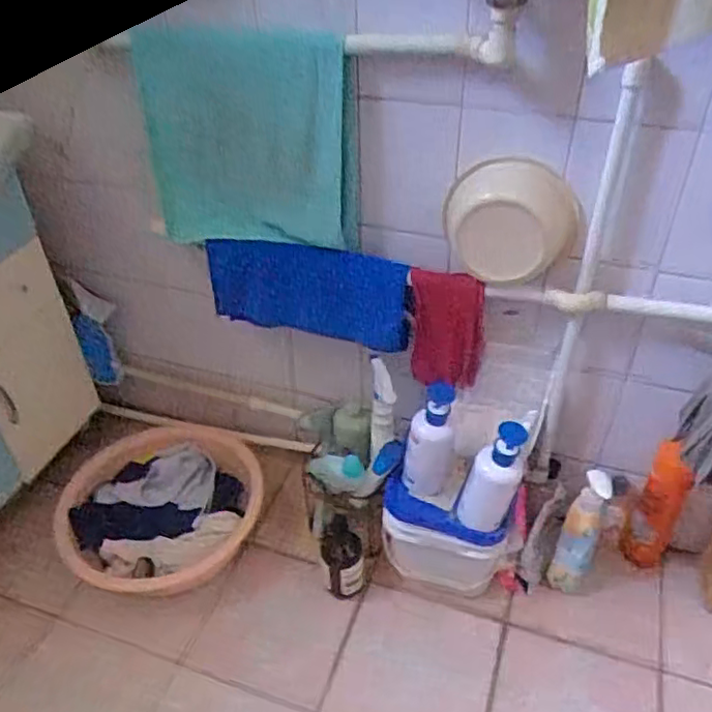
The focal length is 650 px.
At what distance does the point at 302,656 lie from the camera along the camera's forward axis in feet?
3.525

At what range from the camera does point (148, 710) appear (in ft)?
3.333

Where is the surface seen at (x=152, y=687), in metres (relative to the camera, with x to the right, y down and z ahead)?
(-0.325, 0.530, 1.042)

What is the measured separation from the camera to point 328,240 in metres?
1.086

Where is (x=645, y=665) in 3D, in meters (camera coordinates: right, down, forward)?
(0.470, 0.503, 1.059)

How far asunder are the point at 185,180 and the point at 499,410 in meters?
0.655

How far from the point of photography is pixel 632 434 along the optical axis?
1098 millimetres

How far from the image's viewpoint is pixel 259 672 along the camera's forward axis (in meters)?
1.053

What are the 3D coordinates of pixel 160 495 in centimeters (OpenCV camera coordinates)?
(-36.5, 26.1, 122.1)

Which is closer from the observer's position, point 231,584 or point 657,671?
point 657,671

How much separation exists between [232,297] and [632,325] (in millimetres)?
660

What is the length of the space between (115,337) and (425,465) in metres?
0.713

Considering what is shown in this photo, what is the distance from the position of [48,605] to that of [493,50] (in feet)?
3.826

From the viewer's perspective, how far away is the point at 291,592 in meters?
1.185

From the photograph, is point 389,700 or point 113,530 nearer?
point 389,700

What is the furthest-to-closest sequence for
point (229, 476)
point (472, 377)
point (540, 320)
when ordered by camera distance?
point (229, 476)
point (472, 377)
point (540, 320)

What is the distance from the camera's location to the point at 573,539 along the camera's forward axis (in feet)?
3.541

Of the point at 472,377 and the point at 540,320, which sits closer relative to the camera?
the point at 540,320

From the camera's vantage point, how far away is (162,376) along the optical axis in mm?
1401

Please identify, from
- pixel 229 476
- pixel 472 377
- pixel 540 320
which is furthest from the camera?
pixel 229 476

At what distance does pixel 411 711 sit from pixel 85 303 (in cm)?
94.7

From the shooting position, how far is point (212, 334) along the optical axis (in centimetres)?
132.4

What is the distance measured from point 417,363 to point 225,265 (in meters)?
0.376
